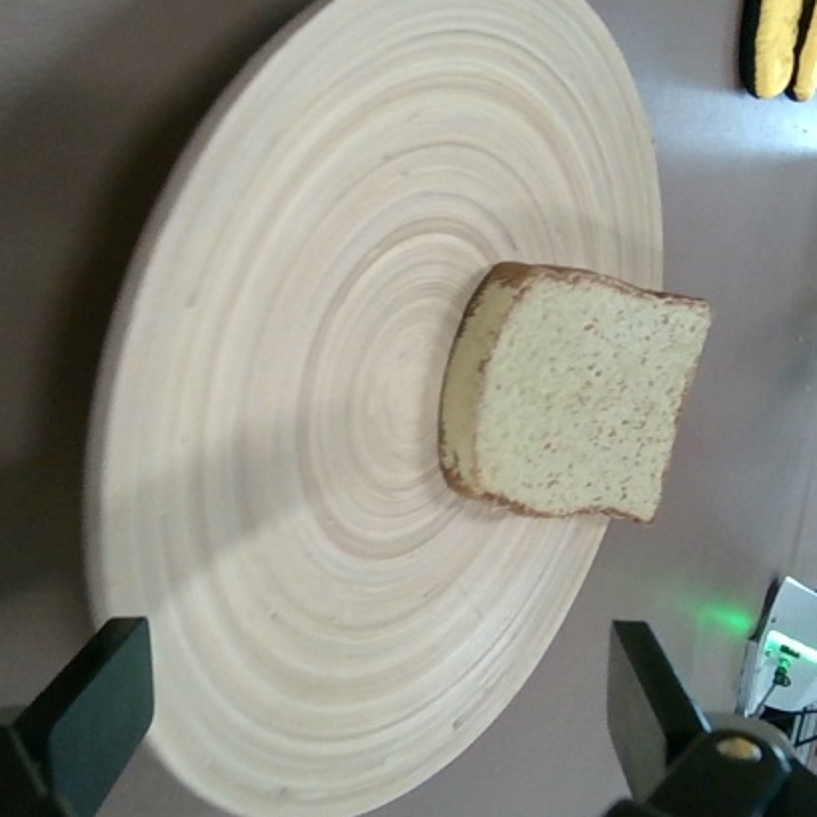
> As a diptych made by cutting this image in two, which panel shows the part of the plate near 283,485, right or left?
left
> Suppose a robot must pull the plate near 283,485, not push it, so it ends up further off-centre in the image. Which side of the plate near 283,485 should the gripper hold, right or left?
left
